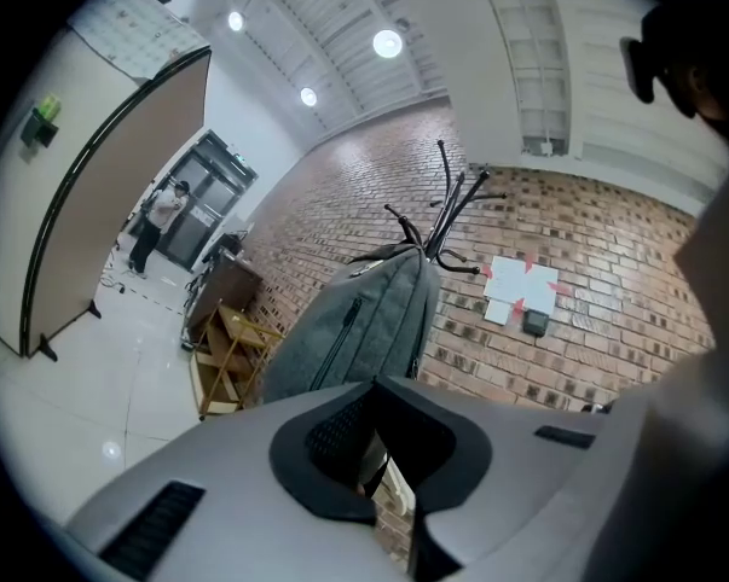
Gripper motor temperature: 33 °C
What's the camera's distance to the spot at (236, 358)?
1078 mm.
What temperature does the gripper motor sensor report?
The gripper motor sensor reports 33 °C.
What is the depth value of the surface at (441, 284)?
788 mm.
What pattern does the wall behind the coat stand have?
a brick pattern
In this photo, does the surface at (328, 237) lie less than 600 mm from the point the shot was taken from? Yes or no?
No.
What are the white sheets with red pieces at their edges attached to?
the wall
depth from camera for the bag at (358, 327)
246 mm.
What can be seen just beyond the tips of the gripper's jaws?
A grey backpack can be seen just beyond the tips of the jaws.
